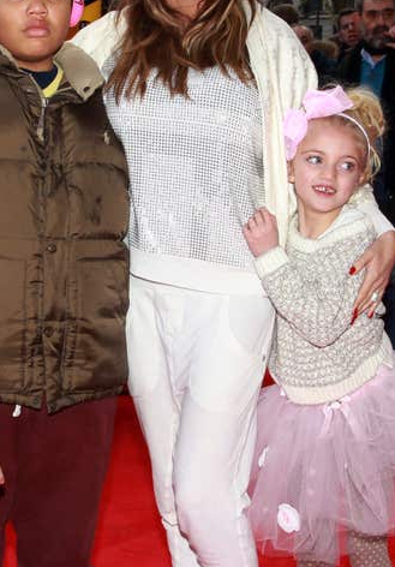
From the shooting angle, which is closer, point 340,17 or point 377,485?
point 377,485

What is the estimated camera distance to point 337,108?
3.45m

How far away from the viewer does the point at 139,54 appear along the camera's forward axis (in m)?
3.51

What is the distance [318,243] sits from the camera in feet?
11.5

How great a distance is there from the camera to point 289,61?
3.55 metres

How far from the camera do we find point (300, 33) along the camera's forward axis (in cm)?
982

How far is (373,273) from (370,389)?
0.33 metres

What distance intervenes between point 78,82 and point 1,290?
559 millimetres

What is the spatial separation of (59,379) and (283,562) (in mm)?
1867

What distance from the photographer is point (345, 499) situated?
348 cm

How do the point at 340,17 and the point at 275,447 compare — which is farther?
the point at 340,17

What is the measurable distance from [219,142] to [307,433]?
80cm

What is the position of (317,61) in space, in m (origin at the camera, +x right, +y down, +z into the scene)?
(0.91, -1.67, 10.21)

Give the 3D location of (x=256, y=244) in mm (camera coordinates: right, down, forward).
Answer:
(147, -98, 3387)

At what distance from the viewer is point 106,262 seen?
11.2 ft

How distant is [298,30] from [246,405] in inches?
265

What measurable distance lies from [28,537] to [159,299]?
74 centimetres

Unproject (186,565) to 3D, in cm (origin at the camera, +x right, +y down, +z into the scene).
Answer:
(-3, 77, 369)

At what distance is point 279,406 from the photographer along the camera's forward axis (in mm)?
3660

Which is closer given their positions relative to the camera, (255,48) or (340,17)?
(255,48)

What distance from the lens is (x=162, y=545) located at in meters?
5.13
